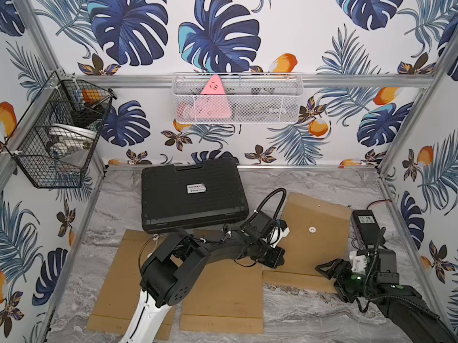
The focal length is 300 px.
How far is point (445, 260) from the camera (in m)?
0.915
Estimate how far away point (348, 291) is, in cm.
77.4
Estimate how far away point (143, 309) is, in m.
0.591
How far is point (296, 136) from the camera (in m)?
1.163
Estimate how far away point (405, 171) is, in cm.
112.3
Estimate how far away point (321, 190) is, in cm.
116.9
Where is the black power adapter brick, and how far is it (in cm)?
(371, 232), 102.0 cm
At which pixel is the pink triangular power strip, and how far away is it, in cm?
(212, 103), 93.0 cm
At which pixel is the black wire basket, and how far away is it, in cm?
(51, 144), 85.5 cm
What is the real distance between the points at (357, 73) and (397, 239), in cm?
57.8
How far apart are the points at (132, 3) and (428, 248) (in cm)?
117.7
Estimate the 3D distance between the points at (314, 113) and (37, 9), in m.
0.901
